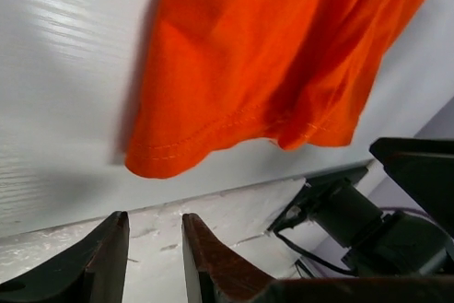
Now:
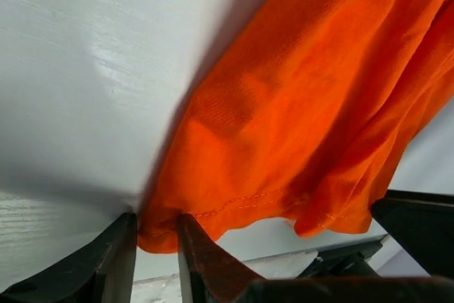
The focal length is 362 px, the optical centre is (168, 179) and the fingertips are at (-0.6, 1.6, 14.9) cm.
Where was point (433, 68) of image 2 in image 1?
out of view
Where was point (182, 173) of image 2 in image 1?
[162, 87]
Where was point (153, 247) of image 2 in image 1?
[144, 170]
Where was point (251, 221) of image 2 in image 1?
[236, 141]
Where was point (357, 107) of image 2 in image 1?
[331, 8]
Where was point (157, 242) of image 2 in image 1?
[147, 166]
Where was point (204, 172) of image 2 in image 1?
[183, 85]
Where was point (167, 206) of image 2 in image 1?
[153, 126]
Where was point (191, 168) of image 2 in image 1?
[169, 80]
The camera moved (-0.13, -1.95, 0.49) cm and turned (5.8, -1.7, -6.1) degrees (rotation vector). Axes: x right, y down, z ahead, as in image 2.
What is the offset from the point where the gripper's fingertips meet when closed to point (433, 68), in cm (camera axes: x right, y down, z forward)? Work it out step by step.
In image 1: out of view, so can't triangulate
Depth ≈ 14.4 cm
Right of the camera ≈ 10.7 cm
Down from the camera ≈ -4.5 cm
Offset = (right, down, depth) - fingertips = (10.7, -4.5, 14.4) - (-0.6, 1.6, 14.9) = (11.3, -6.1, -0.5) cm
Between the fingers? no
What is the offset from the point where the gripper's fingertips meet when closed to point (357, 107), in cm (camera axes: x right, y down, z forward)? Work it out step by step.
In image 1: (331, 8)
Lens distortion: small
With the camera's turn undone = (331, 8) rotated by (-5.8, 1.7, 6.1) degrees = (352, 67)
Disparity in y = 67 - 107 = -40 px
Pixels from centre = 67 - 179 = -112 px
Depth = (focal length * move down - pixels from centre * move ahead) / disparity = (362 * (-1.95) - (-112) * 0.49) / (-40) = (-705.9 - (-54.88)) / (-40) = -651.02 / (-40) = 16.3 cm
Right of the camera = (x - centre x) * depth / focal length = (357 - 168) * 16.3 / 362 = 8.5 cm
Down from the camera = (y - centre y) * depth / focal length = (107 - 179) * 16.3 / 362 = -3.2 cm
Offset = (right, down, depth) - fingertips = (8.5, -3.2, 16.3) - (-0.6, 1.6, 14.9) = (9.1, -4.8, 1.4) cm
Between the fingers? no
